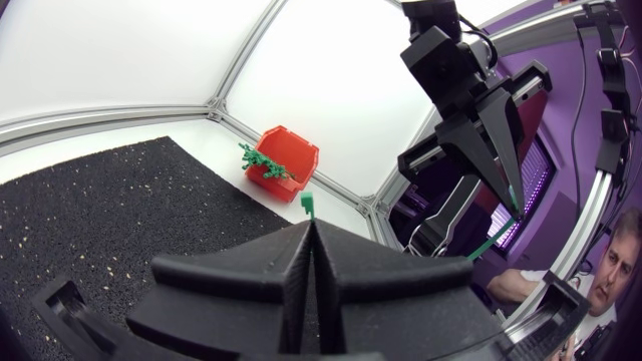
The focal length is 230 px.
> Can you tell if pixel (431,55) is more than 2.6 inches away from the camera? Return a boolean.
True
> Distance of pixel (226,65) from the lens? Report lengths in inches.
28.7 inches.
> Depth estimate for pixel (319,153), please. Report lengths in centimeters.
81.3 centimeters.
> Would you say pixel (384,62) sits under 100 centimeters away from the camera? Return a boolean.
True
